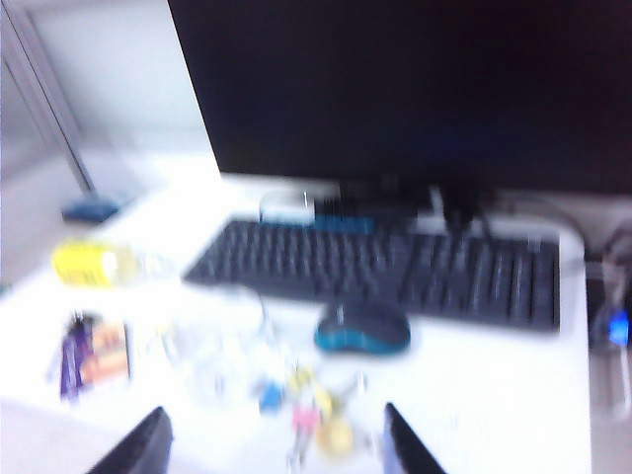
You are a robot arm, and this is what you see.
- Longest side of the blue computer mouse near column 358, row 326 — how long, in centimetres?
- 8.9 centimetres.
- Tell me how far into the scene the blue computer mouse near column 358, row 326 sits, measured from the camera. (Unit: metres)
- 0.434 metres.
